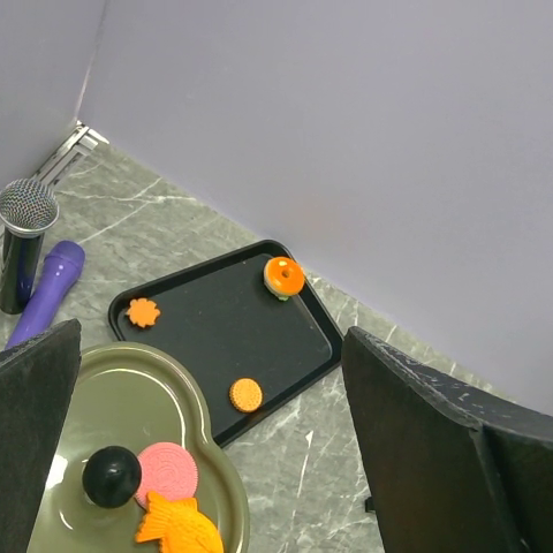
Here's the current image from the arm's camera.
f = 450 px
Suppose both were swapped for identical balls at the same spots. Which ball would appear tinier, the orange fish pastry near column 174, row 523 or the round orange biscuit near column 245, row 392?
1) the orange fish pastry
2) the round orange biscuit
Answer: 2
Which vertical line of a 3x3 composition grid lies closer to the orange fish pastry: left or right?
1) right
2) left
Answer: 2
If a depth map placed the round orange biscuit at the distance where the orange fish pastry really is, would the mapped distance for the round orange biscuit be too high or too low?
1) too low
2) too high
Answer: 1
